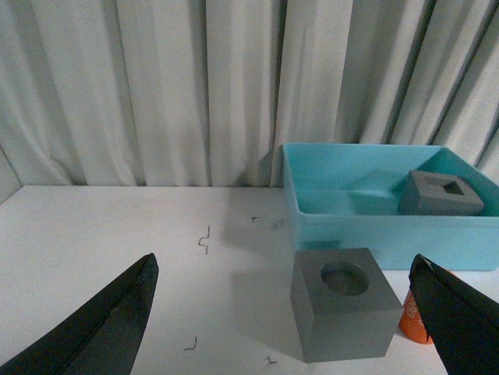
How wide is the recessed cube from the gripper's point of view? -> About 11.8 centimeters across.
